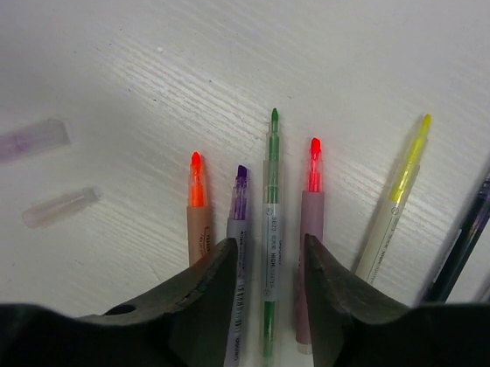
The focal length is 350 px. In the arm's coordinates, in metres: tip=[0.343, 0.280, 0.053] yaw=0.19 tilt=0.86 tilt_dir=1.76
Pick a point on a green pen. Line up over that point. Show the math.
Green pen: pixel (271, 245)
Going straight down, the gripper lands at: (271, 238)
Offset right in the image ≈ 0.000 m
Offset up in the image ≈ -0.003 m
Image right, in the arm's axes = (cos(yaw), sin(yaw)) = (cos(0.19), sin(0.19)) = (0.982, 0.189)
Image up, in the arm's axes = (-sin(yaw), cos(yaw)) = (-0.189, 0.982)
Move = offset right × image right + offset up × image up = 0.000 × (0.982, 0.189) + (-0.003) × (-0.189, 0.982) = (0.001, -0.003) m
Goal = tip + move = (0.343, 0.280) + (0.001, -0.003) = (0.344, 0.277) m
Length of the move = √(0.001² + (-0.003)²) = 0.003 m
Lined up before moving (within 0.02 m)? 0.003 < 0.02, so yes
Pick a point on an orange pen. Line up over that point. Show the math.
Orange pen: pixel (199, 212)
Going straight down, the gripper lands at: (271, 238)
Offset right in the image ≈ -0.034 m
Offset up in the image ≈ 0.014 m
Image right, in the arm's axes = (cos(yaw), sin(yaw)) = (cos(0.19), sin(0.19)) = (0.982, 0.189)
Image up, in the arm's axes = (-sin(yaw), cos(yaw)) = (-0.189, 0.982)
Move = offset right × image right + offset up × image up = -0.034 × (0.982, 0.189) + 0.014 × (-0.189, 0.982) = (-0.036, 0.007) m
Goal = tip + move = (0.343, 0.280) + (-0.036, 0.007) = (0.307, 0.287) m
Length of the move = √((-0.036)² + 0.007²) = 0.037 m
Lined up before moving (within 0.02 m)? 0.037 ≥ 0.02, so no
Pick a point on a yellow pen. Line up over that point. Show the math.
Yellow pen: pixel (401, 186)
Going straight down, the gripper lands at: (271, 238)
Offset right in the image ≈ 0.063 m
Offset up in the image ≈ 0.025 m
Image right, in the arm's axes = (cos(yaw), sin(yaw)) = (cos(0.19), sin(0.19)) = (0.982, 0.189)
Image up, in the arm's axes = (-sin(yaw), cos(yaw)) = (-0.189, 0.982)
Move = offset right × image right + offset up × image up = 0.063 × (0.982, 0.189) + 0.025 × (-0.189, 0.982) = (0.057, 0.036) m
Goal = tip + move = (0.343, 0.280) + (0.057, 0.036) = (0.400, 0.316) m
Length of the move = √(0.057² + 0.036²) = 0.067 m
Lined up before moving (within 0.02 m)? 0.067 ≥ 0.02, so no
